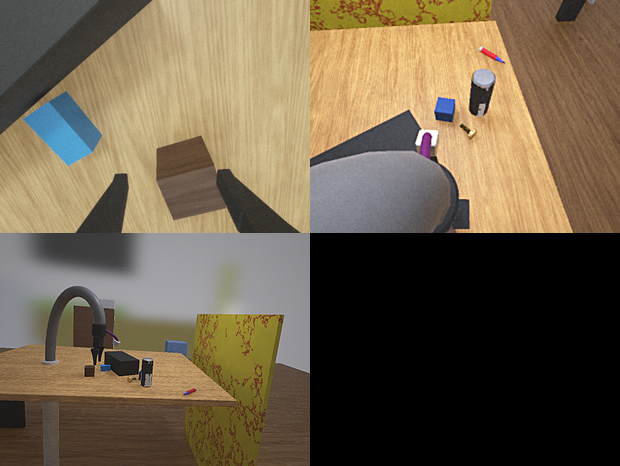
To grasp the cube at 188,178, the jaws have to slide right.
Projected onto the approach axis, the distance from the fingertips to the block at 65,128 comes to 3.5 centimeters.
In the photo, the block at 65,128 is found to the left of the gripper.
The cube at 188,178 lies ahead of the gripper tips, along the gripper axis, by 1.7 centimeters.
In the gripper's own frame, the block at 65,128's up/down displacement from the approach line is 2.2 centimeters up.
